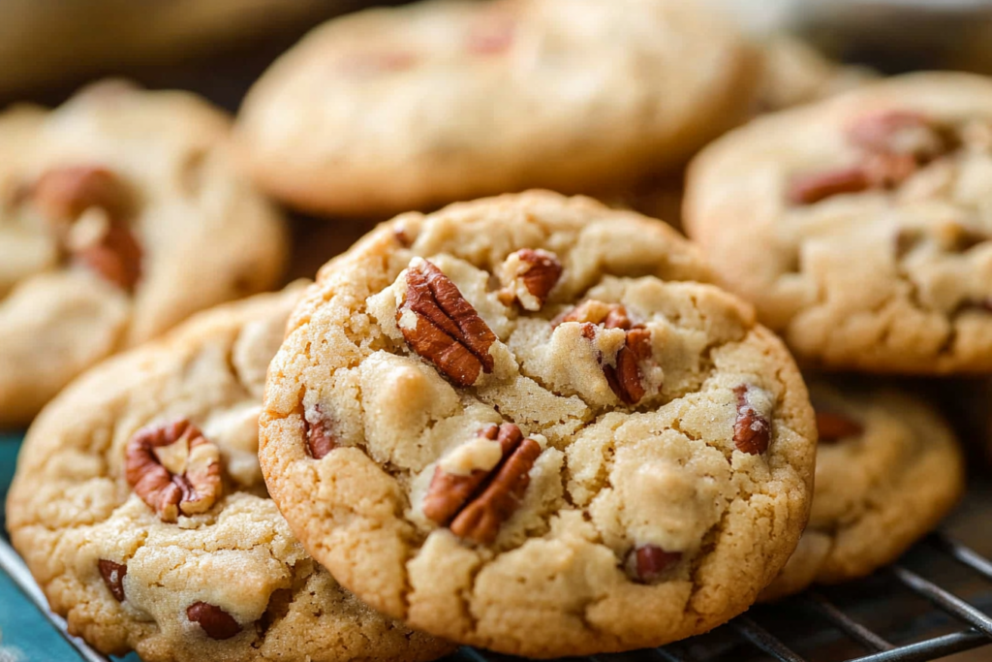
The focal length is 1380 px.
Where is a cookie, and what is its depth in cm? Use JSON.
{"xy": [871, 483], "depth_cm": 20.5}
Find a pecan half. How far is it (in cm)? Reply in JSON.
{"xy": [878, 160], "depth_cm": 22.4}
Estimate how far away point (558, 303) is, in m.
0.192
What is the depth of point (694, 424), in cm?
18.1
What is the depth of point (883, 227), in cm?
21.2
